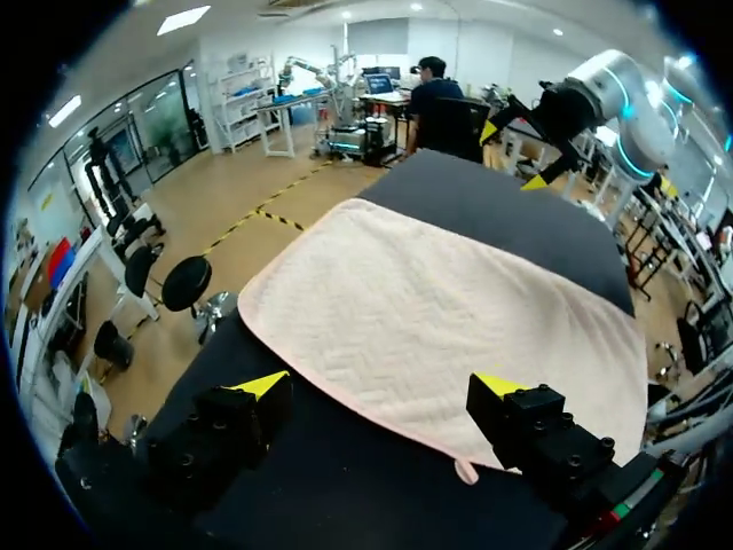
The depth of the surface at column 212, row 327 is 1071 millimeters.
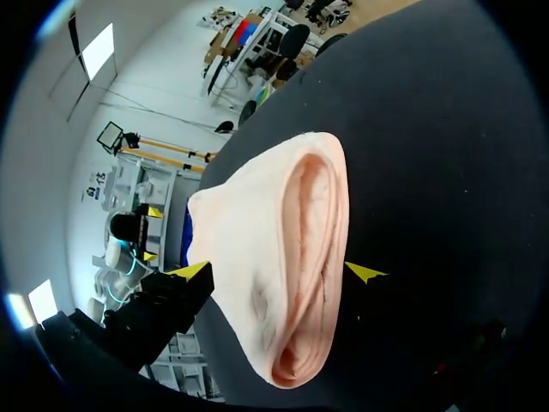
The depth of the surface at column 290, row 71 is 1425 millimeters.
